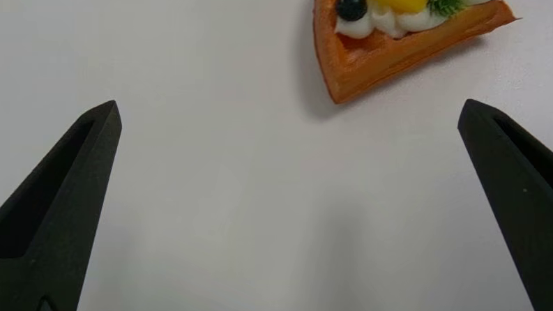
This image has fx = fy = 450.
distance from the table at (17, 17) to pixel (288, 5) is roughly 17 centimetres
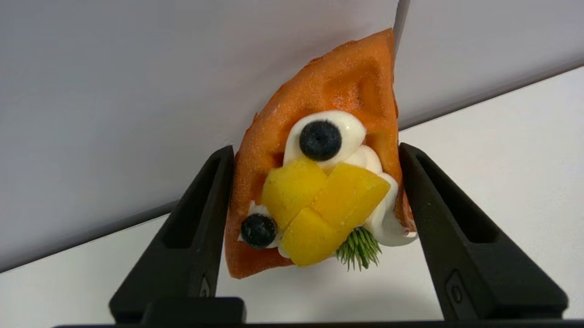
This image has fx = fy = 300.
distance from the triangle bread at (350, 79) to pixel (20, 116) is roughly 14 centimetres
